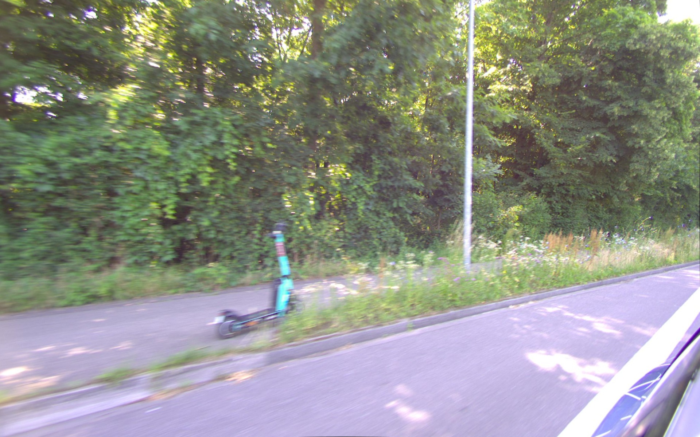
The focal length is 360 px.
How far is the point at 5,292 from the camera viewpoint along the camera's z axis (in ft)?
16.7

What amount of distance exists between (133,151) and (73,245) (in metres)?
1.89

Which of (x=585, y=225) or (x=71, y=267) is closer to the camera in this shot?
(x=71, y=267)

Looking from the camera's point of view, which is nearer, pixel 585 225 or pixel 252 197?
pixel 252 197

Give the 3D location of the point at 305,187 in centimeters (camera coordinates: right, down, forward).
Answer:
(-97, -63, 879)

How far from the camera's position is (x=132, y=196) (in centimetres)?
658

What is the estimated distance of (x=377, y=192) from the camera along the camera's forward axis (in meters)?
10.2

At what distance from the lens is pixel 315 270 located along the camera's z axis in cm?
836

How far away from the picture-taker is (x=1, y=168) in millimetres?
5634

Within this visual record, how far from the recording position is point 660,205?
2479 centimetres

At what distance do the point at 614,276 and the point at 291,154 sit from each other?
8056 mm

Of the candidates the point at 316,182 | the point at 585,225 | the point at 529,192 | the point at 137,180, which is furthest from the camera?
the point at 585,225

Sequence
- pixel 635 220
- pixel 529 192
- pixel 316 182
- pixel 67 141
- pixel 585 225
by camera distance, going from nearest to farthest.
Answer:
pixel 67 141, pixel 316 182, pixel 529 192, pixel 585 225, pixel 635 220

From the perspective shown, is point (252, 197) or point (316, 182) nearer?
point (252, 197)

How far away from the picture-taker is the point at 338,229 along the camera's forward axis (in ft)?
34.0

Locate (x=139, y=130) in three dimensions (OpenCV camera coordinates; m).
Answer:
(-3.75, -1.47, 6.59)

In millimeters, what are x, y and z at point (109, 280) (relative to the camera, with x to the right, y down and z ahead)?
(-3817, 1037, 5856)

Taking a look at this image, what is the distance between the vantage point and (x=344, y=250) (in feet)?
31.8

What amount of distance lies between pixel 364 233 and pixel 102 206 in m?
6.20

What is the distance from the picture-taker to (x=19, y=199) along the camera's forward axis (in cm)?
602

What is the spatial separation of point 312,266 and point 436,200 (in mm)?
5730

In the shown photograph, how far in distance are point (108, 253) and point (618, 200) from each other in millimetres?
22649

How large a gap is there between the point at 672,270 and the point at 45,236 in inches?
595
